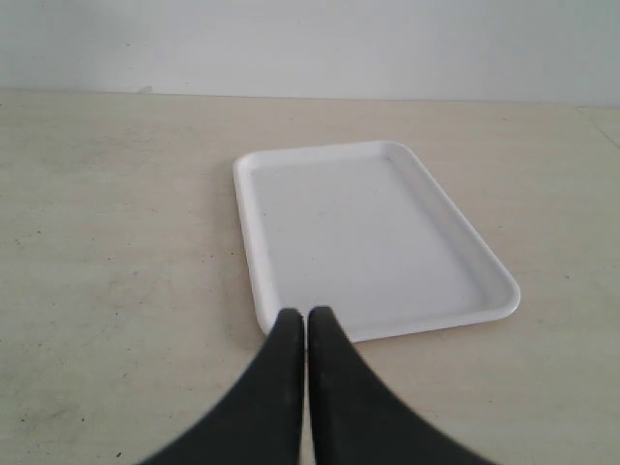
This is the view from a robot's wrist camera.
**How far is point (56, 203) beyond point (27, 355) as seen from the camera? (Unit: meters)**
about 0.140 meters

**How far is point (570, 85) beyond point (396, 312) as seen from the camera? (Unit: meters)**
about 0.313 meters

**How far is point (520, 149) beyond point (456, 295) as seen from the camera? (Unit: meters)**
about 0.201 meters

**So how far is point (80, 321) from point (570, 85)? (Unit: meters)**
about 0.667 meters

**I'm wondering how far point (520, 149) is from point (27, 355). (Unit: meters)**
about 0.532 meters

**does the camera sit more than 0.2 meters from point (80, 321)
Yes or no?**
yes

